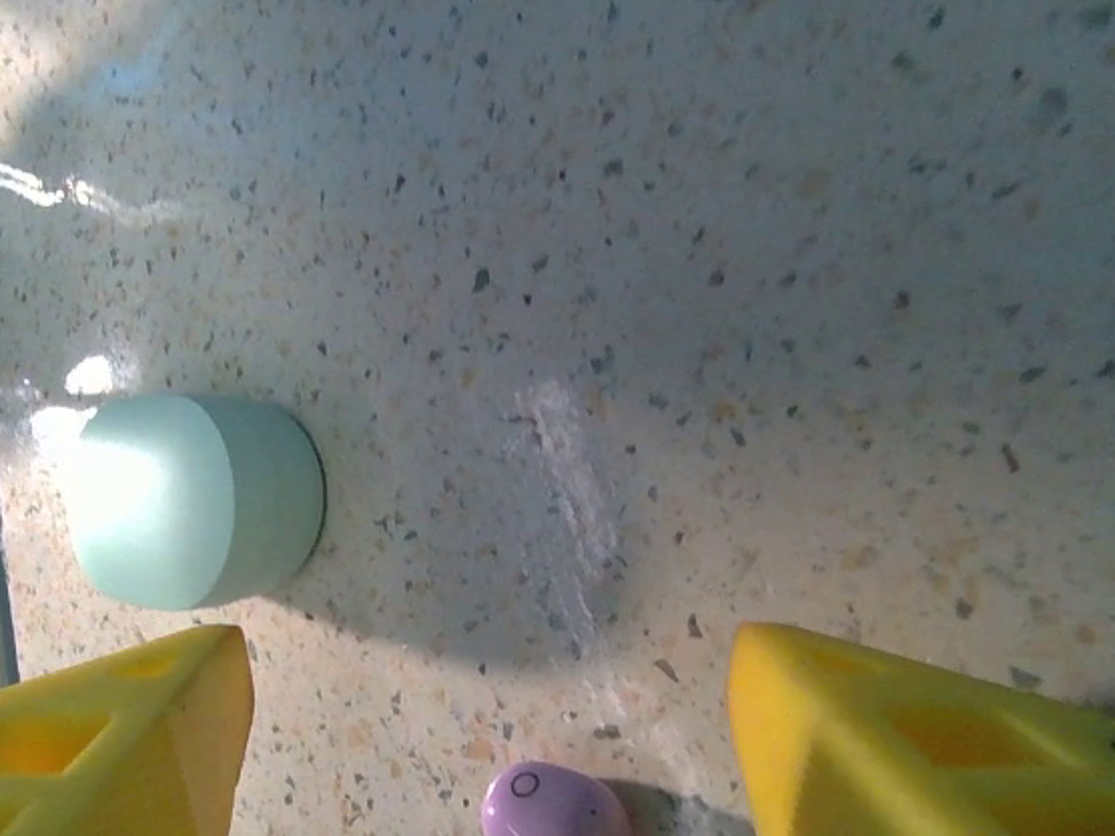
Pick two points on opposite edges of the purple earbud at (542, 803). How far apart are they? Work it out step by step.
True span ~ 2.0 cm
Edges: (484, 803), (620, 803)
Span in the image = 620 - 484 = 136 px
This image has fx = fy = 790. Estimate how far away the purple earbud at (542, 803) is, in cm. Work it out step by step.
Depth = focal length * true span / span in the image = 790 * 2.0 / 136 = 11.6 cm
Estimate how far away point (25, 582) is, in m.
0.227
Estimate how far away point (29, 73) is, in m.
0.248
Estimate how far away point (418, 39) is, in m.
0.146
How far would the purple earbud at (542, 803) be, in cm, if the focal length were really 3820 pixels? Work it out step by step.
Depth = focal length * true span / span in the image = 3820 * 2.0 / 136 = 56.2 cm
